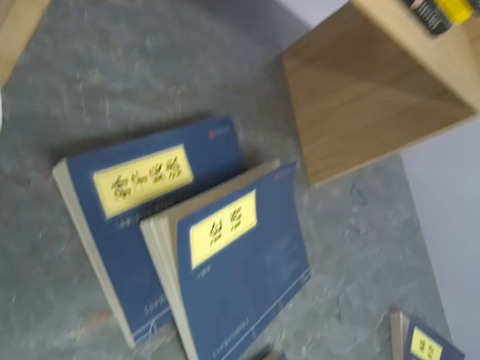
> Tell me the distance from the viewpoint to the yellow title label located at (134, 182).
Roughly 293 mm
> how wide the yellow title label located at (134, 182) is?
Roughly 32 mm
